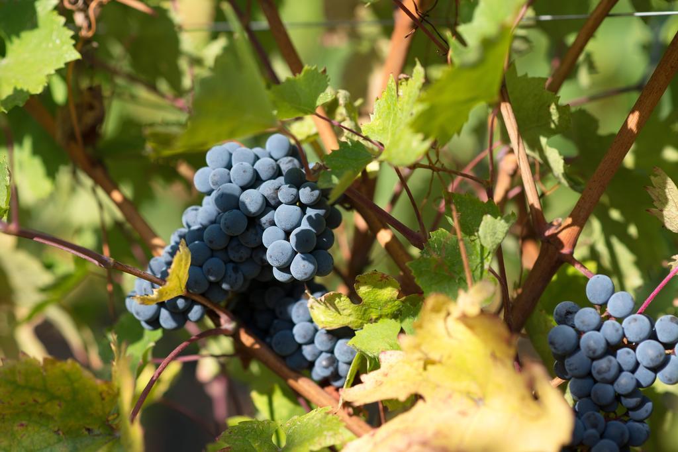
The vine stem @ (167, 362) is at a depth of 49.7 cm.
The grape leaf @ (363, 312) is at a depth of 48.7 cm.
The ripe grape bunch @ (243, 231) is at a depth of 49.6 cm.
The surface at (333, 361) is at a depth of 52.4 cm.
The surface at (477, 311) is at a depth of 40.4 cm.
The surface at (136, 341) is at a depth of 57.9 cm.
